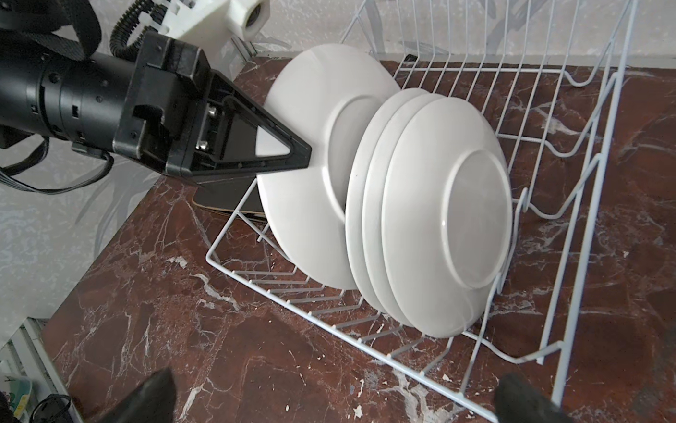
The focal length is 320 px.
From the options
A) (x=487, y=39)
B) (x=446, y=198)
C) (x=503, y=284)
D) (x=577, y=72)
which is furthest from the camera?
(x=487, y=39)

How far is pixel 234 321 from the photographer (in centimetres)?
44.8

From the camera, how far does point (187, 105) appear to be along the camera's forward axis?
194 millimetres

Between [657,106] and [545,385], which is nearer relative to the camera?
[545,385]

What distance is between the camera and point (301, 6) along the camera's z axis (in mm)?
652

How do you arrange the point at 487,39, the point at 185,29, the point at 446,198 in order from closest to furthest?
the point at 185,29 → the point at 446,198 → the point at 487,39

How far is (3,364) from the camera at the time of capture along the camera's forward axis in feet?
1.919

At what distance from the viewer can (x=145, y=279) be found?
1.827ft

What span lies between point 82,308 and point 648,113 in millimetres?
889

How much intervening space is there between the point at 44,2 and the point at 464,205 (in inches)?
11.60

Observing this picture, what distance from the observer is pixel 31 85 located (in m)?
0.175

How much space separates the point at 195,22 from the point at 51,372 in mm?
623

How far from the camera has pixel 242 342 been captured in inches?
16.75

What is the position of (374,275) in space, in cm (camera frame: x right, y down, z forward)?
(2.7, 4.5, 25.1)

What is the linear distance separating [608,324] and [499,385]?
291 millimetres

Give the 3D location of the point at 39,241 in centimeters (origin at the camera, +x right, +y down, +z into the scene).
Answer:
(-57.6, 5.3, 61.1)

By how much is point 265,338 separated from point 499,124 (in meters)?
0.403

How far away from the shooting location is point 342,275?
275 mm

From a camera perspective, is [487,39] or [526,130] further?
[487,39]

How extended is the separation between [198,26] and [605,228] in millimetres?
408

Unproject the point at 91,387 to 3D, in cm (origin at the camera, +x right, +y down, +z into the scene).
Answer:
(-37.1, 24.7, 48.7)

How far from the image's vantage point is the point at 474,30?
0.513m

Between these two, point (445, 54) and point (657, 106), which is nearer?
point (657, 106)
